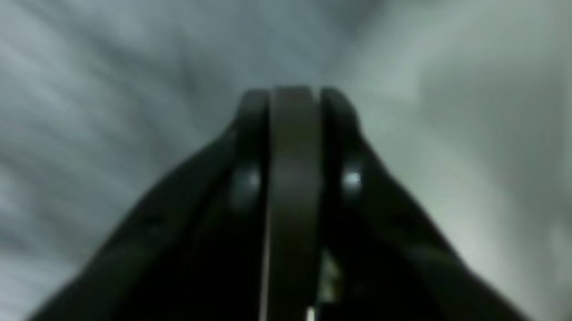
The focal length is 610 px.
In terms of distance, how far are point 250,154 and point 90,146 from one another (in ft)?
0.334

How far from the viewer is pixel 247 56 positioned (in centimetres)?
19.1

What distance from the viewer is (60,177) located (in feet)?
0.609

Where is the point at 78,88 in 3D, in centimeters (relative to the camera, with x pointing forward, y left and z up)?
(18.5, 6.3, 2.2)

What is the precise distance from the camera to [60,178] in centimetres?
18.6

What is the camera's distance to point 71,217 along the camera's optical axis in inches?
7.35

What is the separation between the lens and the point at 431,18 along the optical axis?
0.622 feet

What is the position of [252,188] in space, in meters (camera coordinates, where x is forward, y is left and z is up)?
(0.097, 0.005, -0.004)

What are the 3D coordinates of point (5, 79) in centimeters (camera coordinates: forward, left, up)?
(18.1, 8.3, 2.4)

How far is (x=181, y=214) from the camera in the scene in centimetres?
8.8

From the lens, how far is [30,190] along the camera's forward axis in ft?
0.605

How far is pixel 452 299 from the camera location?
7.1 cm

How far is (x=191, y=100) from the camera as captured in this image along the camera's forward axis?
0.622 ft
